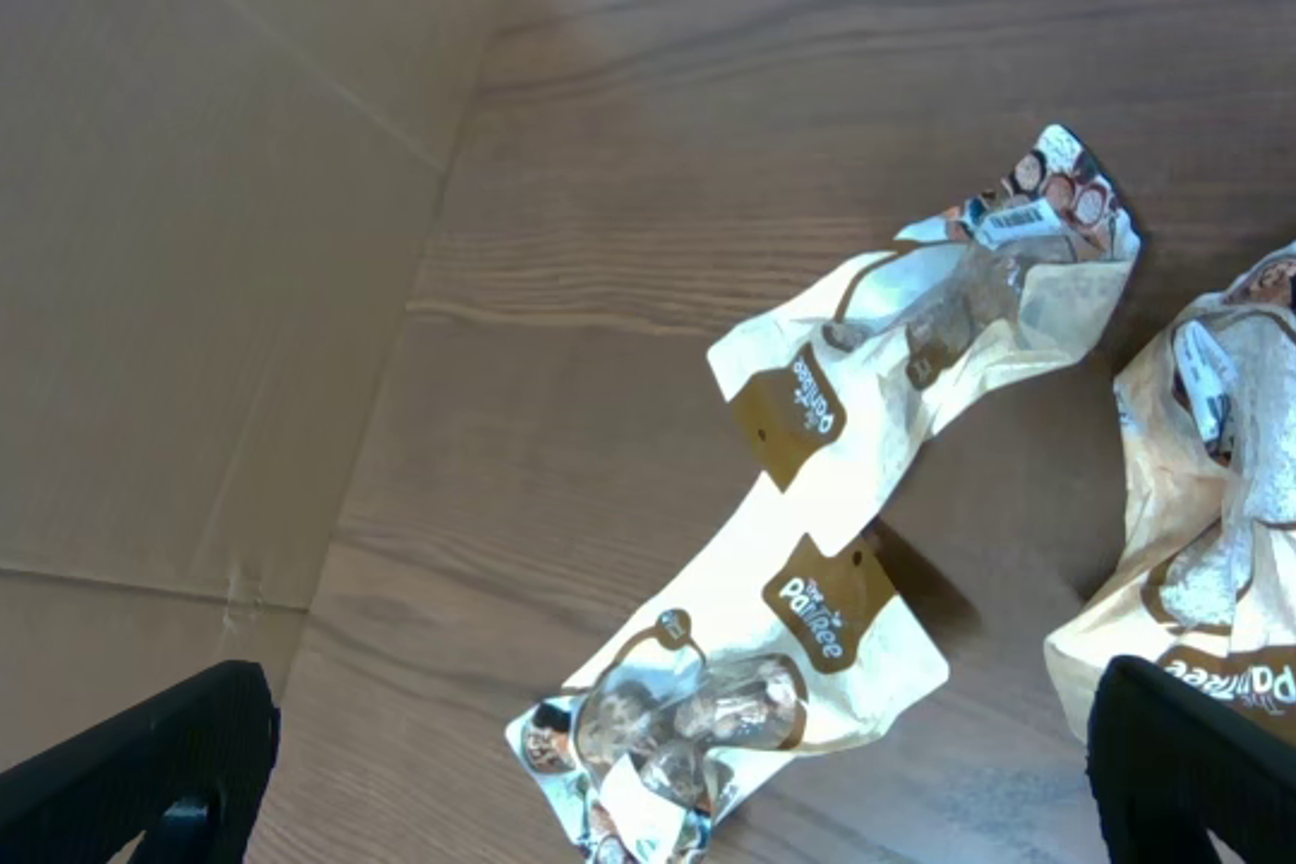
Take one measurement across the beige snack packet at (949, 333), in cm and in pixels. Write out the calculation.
True size ≈ 20.9 cm
Endpoints: (759, 456), (1128, 219)
Size in the image = √((1128 - 759)² + (456 - 219)²) = 439 px
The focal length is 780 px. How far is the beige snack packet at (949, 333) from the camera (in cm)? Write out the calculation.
Distance = focal length · true size / size in the image = 780 · 20.9 / 439 = 37.1 cm
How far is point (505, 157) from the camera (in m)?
0.648
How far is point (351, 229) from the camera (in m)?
0.611
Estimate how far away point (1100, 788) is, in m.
0.086
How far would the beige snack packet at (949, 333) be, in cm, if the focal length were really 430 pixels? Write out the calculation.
Distance = focal length · true size / size in the image = 430 · 20.9 / 439 = 20.5 cm
